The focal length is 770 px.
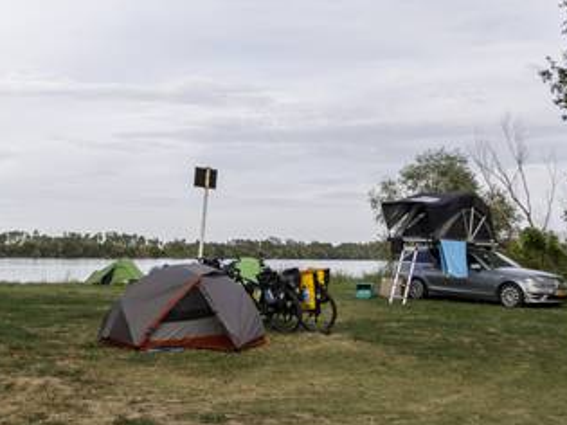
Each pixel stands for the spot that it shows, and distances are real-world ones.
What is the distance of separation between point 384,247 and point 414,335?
35.1 m

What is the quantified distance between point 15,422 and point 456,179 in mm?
45398

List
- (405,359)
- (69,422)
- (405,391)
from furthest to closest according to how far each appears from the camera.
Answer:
1. (405,359)
2. (405,391)
3. (69,422)

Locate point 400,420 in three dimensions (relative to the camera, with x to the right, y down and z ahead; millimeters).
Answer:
(1198, 2149, 8194)

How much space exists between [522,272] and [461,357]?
9305mm

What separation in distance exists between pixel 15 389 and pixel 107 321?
12.1ft

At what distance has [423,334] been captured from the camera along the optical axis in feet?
49.0

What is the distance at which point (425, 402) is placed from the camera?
915cm

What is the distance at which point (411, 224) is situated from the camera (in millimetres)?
23087

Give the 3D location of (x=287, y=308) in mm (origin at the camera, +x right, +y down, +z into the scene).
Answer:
(50, 1840, 14912)

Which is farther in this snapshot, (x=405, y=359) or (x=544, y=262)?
(x=544, y=262)

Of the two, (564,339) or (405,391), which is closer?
(405,391)

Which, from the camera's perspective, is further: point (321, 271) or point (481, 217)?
point (481, 217)

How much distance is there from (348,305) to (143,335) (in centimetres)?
923

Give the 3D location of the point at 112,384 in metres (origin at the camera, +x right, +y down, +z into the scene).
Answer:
(-2.20, 2.20, 9.84)

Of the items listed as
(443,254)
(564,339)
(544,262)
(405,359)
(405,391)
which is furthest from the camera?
(544,262)

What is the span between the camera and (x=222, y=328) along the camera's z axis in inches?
498

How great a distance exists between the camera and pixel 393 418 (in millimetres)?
8271

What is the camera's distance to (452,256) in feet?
67.7

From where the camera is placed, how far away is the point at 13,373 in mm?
10341

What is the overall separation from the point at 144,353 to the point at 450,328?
6.64 metres

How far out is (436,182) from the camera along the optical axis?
51.9 meters

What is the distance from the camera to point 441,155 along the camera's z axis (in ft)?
175
